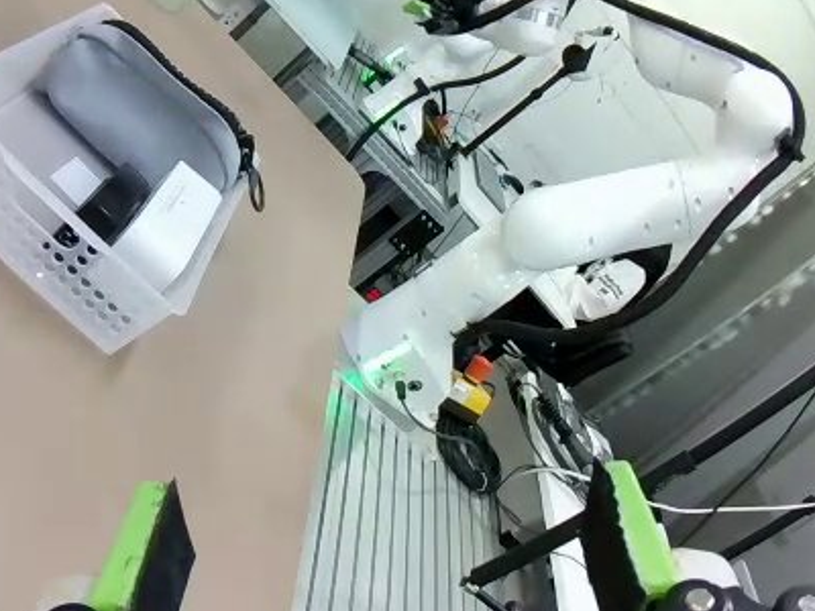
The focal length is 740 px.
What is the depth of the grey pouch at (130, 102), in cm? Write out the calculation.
Physical span ≈ 19.0 cm
Edges: (65, 44), (229, 189)
Apparent span = √((229 − 65)² + (189 − 44)²) = 219 px
Depth = focal length × physical span ÷ apparent span = 740 × 19.0 ÷ 219 = 64.2 cm
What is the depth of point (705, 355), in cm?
327.2
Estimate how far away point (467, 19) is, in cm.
107.4
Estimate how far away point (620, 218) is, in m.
0.893
